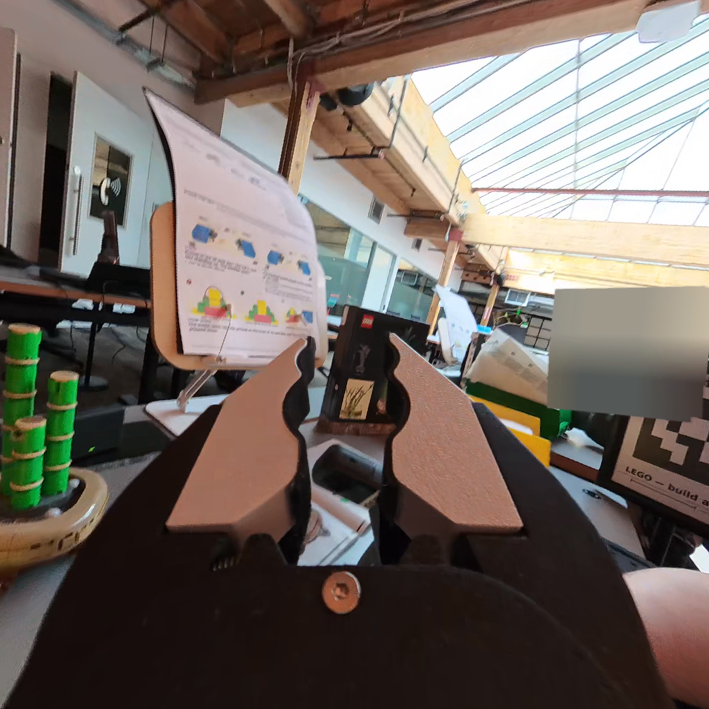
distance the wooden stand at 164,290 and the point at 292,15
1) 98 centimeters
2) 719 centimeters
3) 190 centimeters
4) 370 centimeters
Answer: 4
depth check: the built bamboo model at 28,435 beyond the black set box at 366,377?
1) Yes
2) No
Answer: 2
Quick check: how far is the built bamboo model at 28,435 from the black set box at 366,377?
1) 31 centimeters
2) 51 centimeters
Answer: 2
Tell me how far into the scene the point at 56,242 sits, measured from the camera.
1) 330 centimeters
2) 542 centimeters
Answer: 1
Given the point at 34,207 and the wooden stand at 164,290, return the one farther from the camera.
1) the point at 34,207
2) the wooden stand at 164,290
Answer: 1
